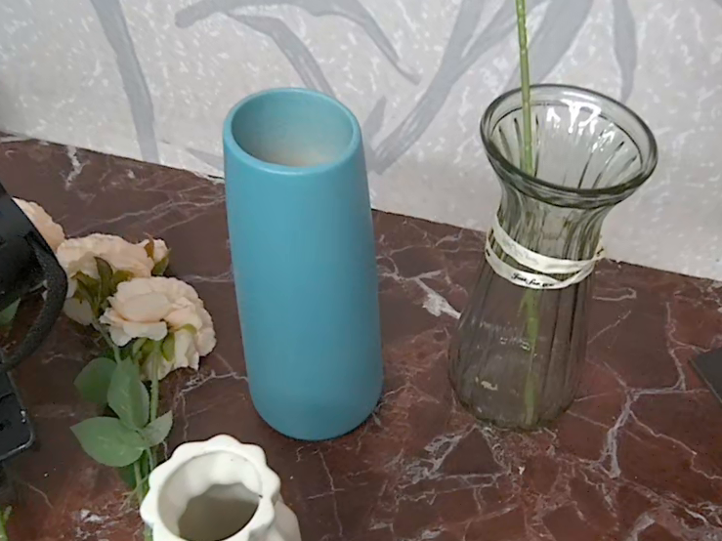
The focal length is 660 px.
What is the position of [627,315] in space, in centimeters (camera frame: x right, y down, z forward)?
(24.1, 3.9, 56.8)

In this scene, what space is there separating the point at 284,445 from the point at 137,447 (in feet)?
0.33

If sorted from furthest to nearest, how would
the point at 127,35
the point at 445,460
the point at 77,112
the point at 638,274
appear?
the point at 77,112, the point at 127,35, the point at 638,274, the point at 445,460

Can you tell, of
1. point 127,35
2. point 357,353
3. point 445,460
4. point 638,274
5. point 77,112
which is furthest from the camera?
point 77,112

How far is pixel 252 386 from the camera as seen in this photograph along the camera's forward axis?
47.9 centimetres

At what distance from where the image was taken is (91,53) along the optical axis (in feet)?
2.27

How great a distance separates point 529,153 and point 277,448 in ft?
0.86

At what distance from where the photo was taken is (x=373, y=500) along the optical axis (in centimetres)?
45.3

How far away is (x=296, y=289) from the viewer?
1.274ft

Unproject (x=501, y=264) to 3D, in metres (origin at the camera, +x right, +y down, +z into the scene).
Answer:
(0.089, -0.002, 0.409)

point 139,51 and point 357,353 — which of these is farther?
point 139,51

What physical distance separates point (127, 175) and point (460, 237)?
1.083 ft

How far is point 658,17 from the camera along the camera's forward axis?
1.690 ft

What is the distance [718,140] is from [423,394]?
326mm

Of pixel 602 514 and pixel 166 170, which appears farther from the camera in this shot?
pixel 166 170

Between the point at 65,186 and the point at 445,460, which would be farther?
the point at 65,186

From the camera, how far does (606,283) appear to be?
59.7 centimetres

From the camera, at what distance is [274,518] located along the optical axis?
257 millimetres

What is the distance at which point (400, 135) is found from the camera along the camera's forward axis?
64.6 centimetres

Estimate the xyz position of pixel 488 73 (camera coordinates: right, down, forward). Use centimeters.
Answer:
(11.2, -15.2, 58.5)

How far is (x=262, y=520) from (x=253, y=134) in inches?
8.29

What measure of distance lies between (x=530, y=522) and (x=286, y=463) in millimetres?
180

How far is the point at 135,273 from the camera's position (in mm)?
534
